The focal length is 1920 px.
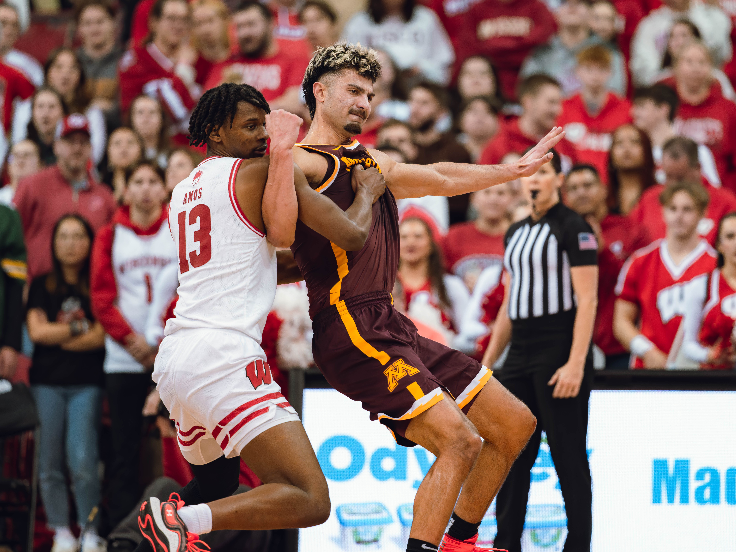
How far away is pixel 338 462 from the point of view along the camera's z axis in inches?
455

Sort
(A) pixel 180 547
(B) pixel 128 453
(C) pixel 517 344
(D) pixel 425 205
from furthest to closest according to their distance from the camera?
(D) pixel 425 205
(B) pixel 128 453
(C) pixel 517 344
(A) pixel 180 547

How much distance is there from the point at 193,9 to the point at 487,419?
12100 millimetres

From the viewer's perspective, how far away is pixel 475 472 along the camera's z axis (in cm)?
917

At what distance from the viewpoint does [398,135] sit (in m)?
16.5

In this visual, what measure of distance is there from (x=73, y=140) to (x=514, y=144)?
4.02 meters

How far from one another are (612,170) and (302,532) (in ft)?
19.9

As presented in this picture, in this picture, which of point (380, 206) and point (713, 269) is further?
point (713, 269)

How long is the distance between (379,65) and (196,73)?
1139 centimetres

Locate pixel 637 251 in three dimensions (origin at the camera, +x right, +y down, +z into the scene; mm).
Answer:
(2038, -185, 14513)

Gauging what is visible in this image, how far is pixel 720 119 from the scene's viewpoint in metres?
18.4

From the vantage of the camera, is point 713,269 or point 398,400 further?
point 713,269

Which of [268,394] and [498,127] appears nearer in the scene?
[268,394]

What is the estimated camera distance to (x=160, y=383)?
27.6 feet

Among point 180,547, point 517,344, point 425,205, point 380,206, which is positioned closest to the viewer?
point 180,547

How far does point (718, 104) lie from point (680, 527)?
795cm

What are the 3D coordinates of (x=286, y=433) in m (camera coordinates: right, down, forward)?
(-0.35, 0.67, 8.13)

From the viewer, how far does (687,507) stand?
1136 cm

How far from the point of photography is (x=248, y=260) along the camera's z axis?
838 cm

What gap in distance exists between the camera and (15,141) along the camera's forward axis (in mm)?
19037

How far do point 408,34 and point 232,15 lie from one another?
3.89 meters

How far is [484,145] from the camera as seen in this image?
18.4 metres

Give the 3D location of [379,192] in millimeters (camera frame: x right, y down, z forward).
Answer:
(53, -388, 8945)
